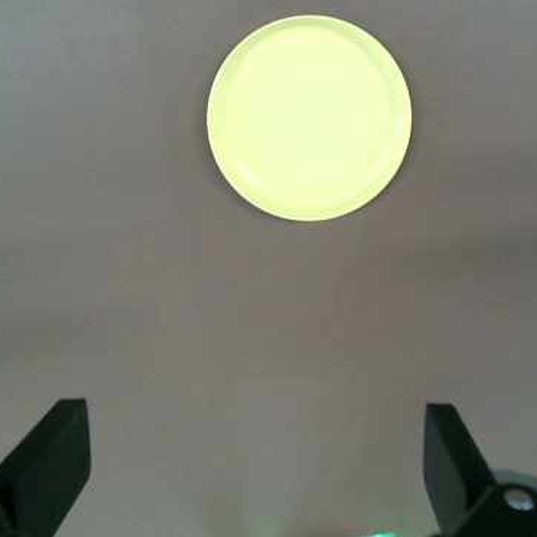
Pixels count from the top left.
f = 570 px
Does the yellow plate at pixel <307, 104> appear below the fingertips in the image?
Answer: no
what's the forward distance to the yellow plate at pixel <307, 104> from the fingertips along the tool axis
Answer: ~375 millimeters
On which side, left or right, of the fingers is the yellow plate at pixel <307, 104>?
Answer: right
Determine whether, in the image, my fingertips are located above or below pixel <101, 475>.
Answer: above
